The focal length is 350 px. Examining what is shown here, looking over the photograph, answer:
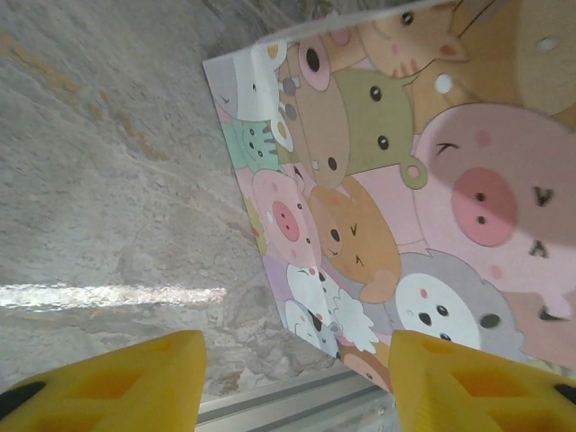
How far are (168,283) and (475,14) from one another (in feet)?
0.666

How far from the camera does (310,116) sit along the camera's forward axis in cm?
15.2

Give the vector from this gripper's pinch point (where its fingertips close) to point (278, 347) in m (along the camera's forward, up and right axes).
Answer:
(0.202, -0.075, -0.013)

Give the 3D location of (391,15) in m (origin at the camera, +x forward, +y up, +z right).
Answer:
(0.108, 0.062, 0.031)

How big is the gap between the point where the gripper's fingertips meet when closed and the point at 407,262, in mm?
71

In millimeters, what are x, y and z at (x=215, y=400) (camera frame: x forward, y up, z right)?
(262, -137, -57)

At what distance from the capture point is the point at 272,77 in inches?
6.32

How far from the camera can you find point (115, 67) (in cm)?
17.7

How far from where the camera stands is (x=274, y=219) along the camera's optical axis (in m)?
0.222

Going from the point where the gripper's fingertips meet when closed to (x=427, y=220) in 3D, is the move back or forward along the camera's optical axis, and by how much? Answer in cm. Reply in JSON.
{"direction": "forward", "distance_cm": 3.2}

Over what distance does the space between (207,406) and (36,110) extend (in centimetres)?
21.9

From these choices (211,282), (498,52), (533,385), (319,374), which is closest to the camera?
(533,385)

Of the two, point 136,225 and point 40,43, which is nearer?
point 40,43

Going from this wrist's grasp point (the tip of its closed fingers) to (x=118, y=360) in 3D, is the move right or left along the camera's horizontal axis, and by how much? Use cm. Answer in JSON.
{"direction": "left", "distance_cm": 3.7}

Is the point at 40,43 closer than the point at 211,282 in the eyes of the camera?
Yes

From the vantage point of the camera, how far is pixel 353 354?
223 millimetres

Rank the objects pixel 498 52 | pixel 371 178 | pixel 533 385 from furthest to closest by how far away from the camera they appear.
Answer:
pixel 371 178 > pixel 498 52 > pixel 533 385

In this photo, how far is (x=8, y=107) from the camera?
0.504 feet

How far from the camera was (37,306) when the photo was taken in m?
0.176

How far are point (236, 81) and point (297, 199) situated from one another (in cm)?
7.0

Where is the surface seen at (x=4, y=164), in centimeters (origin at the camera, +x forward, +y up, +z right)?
(15.6, 2.3, -12.9)

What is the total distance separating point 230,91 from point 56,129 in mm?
88

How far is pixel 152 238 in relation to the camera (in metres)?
0.207

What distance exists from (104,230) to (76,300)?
40 mm

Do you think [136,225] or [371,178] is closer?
[371,178]

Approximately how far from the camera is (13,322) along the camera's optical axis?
0.560 feet

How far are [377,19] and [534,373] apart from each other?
0.105 metres
